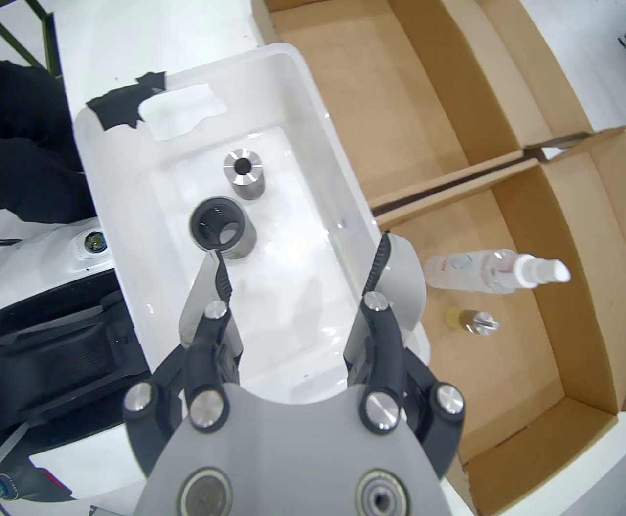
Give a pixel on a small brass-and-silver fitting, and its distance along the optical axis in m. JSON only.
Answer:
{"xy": [472, 322], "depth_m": 0.237}

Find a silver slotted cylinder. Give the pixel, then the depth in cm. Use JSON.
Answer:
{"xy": [245, 173], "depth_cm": 22.9}

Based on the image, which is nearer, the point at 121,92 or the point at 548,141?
the point at 121,92

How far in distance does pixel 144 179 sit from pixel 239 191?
0.392ft

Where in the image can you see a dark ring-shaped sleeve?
(223, 234)

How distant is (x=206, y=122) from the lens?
0.789 ft

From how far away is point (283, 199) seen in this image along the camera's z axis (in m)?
0.280

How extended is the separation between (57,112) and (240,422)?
0.696 meters

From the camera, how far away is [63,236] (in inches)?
18.39

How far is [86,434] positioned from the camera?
418 mm

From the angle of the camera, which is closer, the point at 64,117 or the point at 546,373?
the point at 546,373

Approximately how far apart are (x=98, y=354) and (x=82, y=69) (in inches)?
22.40

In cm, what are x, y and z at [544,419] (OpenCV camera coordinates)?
(31.1, 22.5, 26.4)

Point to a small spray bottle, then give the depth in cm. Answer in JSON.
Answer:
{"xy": [481, 270], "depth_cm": 19.4}

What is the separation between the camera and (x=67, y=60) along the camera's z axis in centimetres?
27.8

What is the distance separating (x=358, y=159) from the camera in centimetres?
28.8

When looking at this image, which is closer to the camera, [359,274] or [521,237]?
[359,274]

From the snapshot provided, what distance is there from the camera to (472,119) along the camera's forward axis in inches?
10.80

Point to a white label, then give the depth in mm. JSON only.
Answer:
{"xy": [162, 109], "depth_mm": 282}

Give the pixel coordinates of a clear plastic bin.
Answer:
(323,121)

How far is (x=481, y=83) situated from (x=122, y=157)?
402 millimetres

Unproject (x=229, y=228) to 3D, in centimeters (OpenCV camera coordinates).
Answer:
(-8.8, -2.0, 27.0)

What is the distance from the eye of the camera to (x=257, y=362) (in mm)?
257
